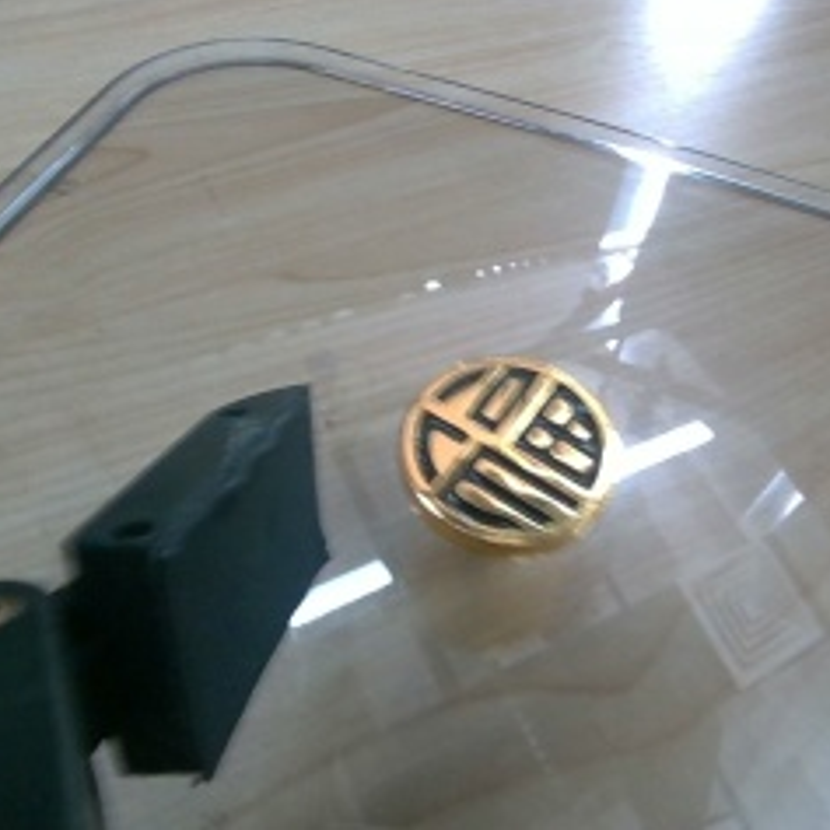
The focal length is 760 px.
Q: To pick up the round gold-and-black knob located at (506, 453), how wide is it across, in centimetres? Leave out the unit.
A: 3.2
